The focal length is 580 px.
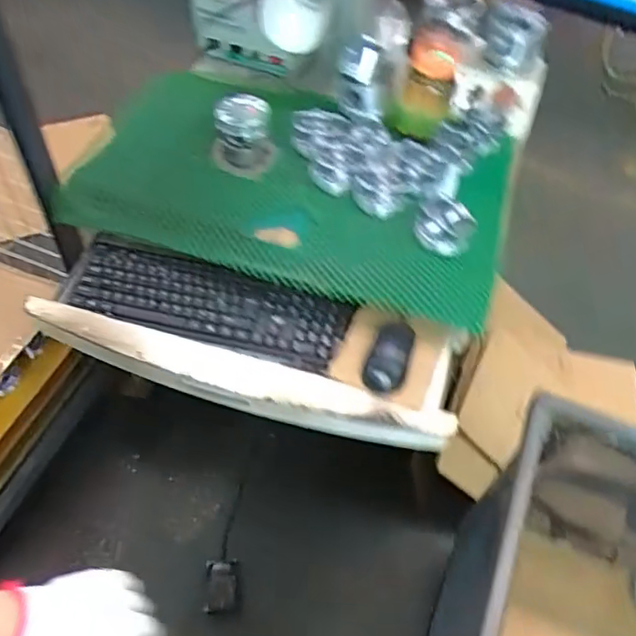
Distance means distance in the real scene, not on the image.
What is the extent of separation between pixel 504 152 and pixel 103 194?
0.646m

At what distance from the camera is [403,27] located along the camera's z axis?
1.211 m

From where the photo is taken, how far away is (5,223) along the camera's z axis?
3.603 feet

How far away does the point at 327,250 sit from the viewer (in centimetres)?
85.1

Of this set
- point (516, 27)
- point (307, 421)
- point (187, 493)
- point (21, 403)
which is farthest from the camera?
point (187, 493)

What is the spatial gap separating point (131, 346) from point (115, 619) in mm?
374

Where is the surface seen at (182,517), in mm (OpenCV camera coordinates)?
(-307, 453, 1304)

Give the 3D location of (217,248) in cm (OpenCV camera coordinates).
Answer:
(-14.8, -10.3, 84.9)

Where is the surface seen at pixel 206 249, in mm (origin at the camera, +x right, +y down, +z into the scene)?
(-164, -100, 845)

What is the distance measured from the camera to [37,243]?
1.120m

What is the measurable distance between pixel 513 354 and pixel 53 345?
3.722 feet

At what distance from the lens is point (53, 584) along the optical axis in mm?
460

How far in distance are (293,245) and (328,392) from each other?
220 mm

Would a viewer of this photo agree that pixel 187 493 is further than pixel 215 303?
Yes

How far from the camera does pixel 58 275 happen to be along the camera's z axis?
1.181 m

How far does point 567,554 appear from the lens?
1.050 m

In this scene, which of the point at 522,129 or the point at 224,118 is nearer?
the point at 224,118

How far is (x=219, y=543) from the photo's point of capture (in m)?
1.285

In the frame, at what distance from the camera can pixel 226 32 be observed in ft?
3.324

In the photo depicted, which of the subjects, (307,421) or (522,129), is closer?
(307,421)

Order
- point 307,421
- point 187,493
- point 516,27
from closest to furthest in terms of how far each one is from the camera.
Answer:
point 307,421
point 516,27
point 187,493

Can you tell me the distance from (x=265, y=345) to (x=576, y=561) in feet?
2.339

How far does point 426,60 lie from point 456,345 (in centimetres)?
49.6
